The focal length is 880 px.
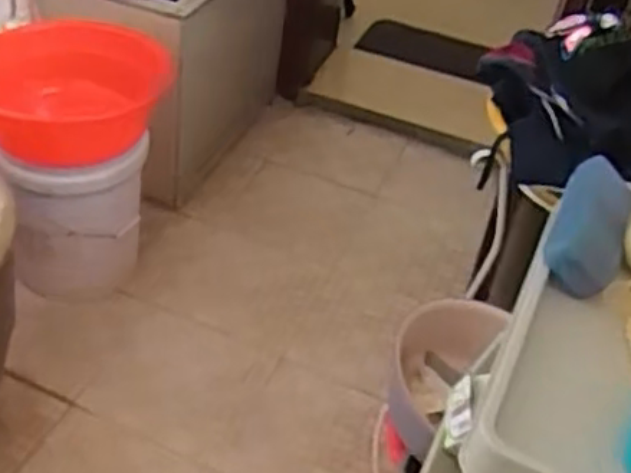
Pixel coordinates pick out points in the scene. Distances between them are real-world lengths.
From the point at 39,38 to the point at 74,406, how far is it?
787 mm

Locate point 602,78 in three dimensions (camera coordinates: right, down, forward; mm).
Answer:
(345, -193, 1106)

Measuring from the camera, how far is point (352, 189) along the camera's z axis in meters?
2.36

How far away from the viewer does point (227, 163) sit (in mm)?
2451

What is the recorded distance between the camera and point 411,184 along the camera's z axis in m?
2.32

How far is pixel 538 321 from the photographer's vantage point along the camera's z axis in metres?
0.72

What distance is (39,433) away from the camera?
1.82m

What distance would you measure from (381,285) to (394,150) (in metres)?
0.41

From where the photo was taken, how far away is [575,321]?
711mm

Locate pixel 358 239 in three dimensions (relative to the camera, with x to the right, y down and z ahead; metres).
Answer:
(0.105, 0.005, 2.263)

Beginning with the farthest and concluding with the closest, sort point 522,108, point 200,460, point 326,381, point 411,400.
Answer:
point 326,381, point 200,460, point 411,400, point 522,108

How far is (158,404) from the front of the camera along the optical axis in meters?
1.91

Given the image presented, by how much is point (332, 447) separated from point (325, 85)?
3.607 ft

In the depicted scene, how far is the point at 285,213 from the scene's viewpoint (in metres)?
2.34

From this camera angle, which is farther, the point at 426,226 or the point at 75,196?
the point at 426,226

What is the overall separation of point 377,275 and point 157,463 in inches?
28.35

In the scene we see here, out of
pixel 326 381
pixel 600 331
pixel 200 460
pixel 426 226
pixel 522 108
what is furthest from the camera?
pixel 426 226

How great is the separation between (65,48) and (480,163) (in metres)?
0.87

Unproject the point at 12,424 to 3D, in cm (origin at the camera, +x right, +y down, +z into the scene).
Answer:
(-64.0, 39.8, 182.4)

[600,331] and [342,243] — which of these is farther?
[342,243]

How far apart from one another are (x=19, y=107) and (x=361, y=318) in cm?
92.9

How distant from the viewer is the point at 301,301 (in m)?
2.18

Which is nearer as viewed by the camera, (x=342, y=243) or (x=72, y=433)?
(x=72, y=433)
